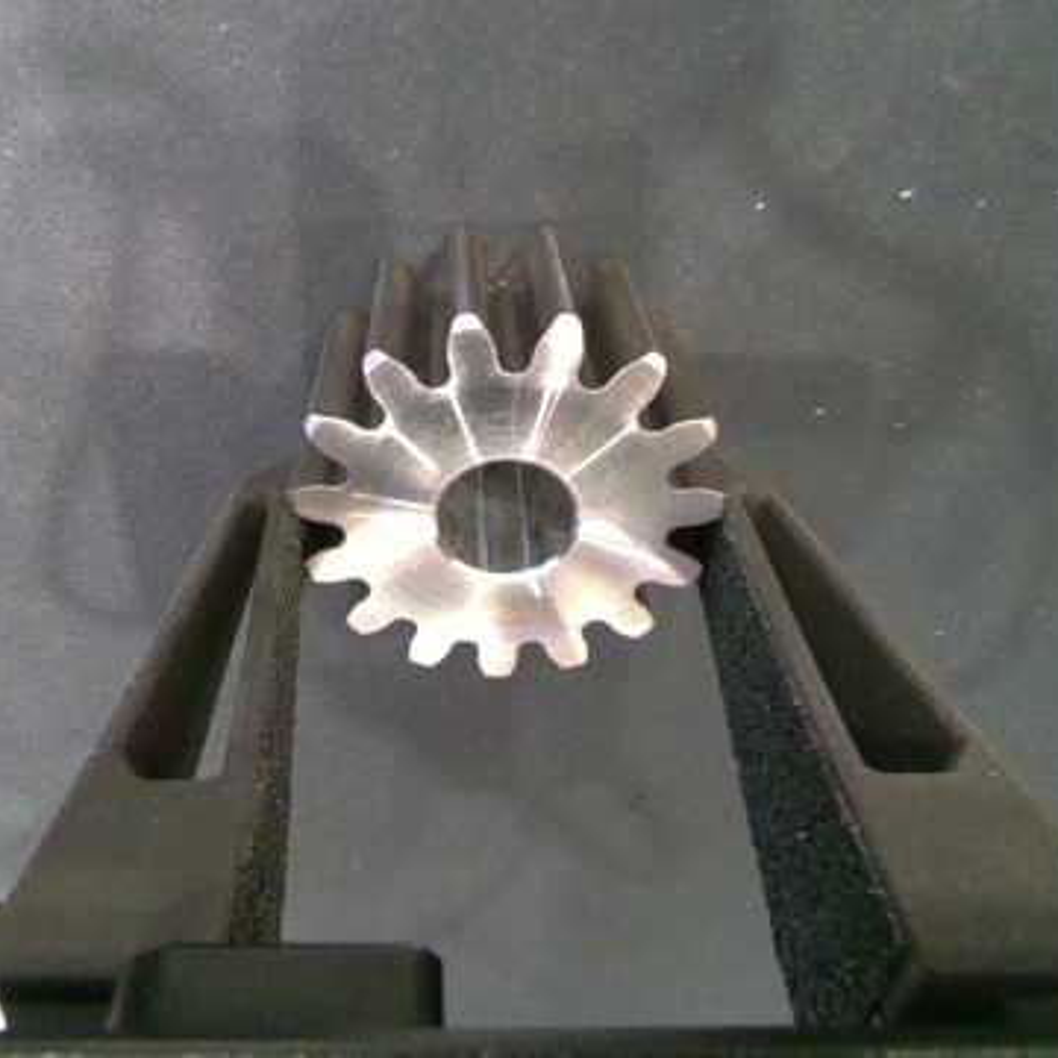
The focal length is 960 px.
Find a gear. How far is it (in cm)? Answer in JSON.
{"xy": [533, 430], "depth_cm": 9.6}
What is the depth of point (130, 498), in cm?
14.8
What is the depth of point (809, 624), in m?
0.095
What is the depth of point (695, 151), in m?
0.116
